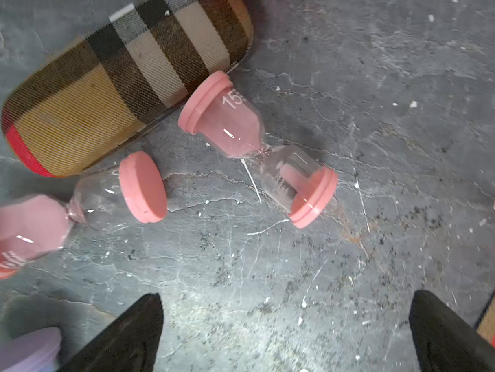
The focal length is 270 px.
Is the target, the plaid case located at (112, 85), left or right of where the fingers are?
Left
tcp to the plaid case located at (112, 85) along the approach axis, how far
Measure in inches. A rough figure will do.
4 in
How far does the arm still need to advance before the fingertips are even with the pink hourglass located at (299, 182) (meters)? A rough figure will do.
0.10 m
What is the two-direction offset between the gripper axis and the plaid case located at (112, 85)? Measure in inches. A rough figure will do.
Left: 4 in, up: 2 in
